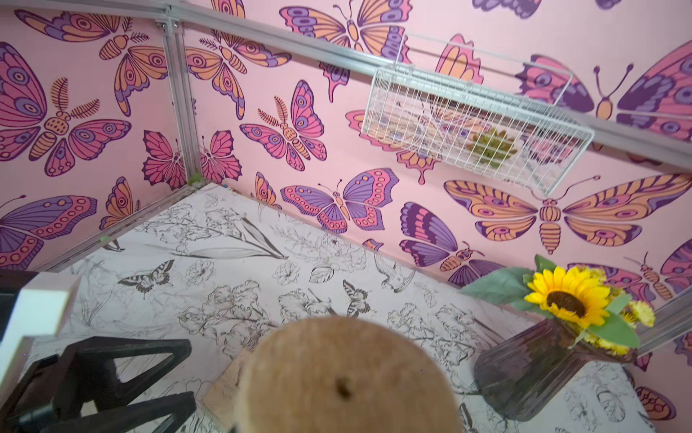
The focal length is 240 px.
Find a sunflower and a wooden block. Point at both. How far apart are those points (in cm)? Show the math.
Sunflower: at (570, 293), depth ≈ 29.7 cm
Wooden block: at (220, 397), depth ≈ 8.5 cm
Gap in the image plane ≈ 32.6 cm
Depth gap = 29.7 − 8.5 = 21.2 cm
Distance = √(gap in the image plane² + depth gap²) = √(32.6² + 21.2²) = 38.9 cm
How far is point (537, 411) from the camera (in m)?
0.384
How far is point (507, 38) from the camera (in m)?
0.395
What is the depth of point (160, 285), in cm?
46.7
